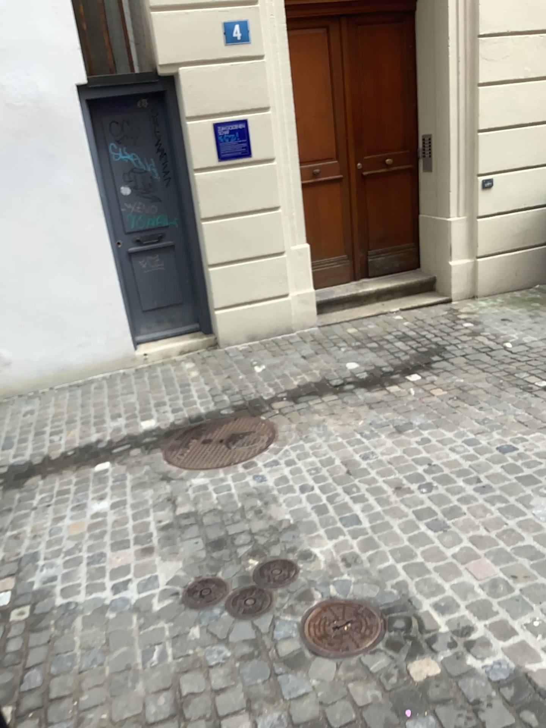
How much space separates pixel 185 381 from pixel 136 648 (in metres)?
2.69

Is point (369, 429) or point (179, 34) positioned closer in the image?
point (369, 429)

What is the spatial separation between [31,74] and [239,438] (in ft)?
9.56

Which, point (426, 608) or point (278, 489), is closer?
point (426, 608)

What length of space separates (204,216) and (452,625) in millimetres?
3664

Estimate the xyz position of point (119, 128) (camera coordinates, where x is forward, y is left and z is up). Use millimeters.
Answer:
(4719, 1178, 1764)

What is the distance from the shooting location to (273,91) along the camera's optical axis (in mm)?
4879

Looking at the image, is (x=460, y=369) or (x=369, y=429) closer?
(x=369, y=429)

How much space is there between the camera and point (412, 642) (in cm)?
201

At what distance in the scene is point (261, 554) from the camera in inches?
102

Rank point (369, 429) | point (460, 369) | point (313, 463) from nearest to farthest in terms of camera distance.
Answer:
point (313, 463)
point (369, 429)
point (460, 369)

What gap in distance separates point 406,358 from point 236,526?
227cm

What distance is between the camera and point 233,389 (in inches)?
176

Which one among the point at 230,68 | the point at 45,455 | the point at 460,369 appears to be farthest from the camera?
the point at 230,68

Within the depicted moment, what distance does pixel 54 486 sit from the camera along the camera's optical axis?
138 inches

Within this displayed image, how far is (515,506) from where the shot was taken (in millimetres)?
2627

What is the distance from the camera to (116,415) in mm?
4312

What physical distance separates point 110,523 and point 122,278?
245 centimetres

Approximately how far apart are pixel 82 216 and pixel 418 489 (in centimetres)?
323

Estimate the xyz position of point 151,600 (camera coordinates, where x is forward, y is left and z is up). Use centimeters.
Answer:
(240, 48, -96)

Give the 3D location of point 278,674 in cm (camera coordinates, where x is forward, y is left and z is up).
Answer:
(196, -2, -102)

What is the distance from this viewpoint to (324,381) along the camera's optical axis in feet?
14.3

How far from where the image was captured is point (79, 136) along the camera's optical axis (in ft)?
14.6
